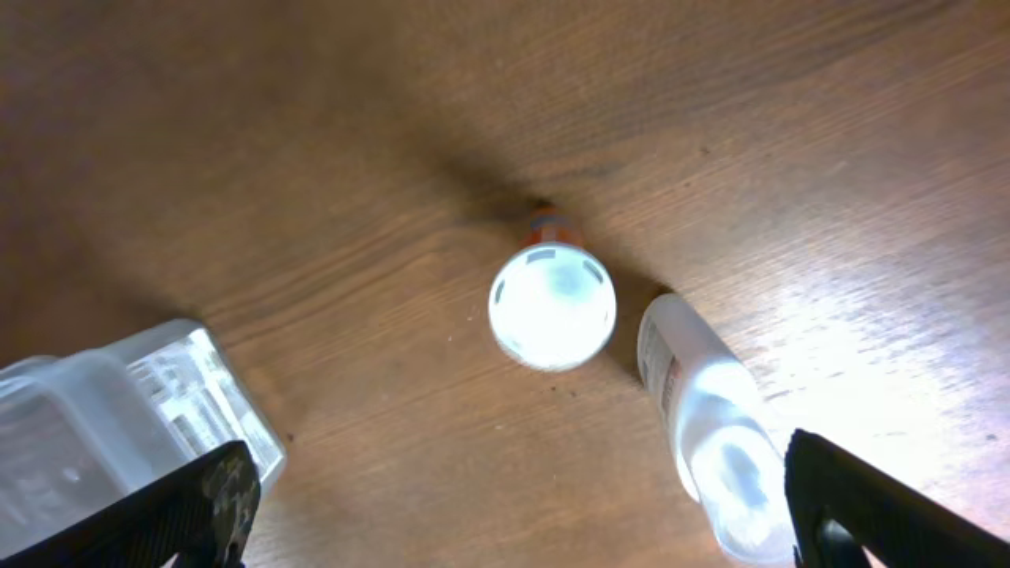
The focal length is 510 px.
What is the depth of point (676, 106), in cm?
25.2
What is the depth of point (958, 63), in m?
0.237
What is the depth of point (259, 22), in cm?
26.0
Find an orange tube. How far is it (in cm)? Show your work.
Location: (551, 305)
Edge pixels: (519, 362), (586, 252)
Size in pixels = √((586 - 519)² + (362 - 252)²) = 129 px
Actual size ≈ 3.6 cm
Distance from the camera = focal length × actual size / size in pixels = 510 × 3.6 / 129 = 14.2 cm
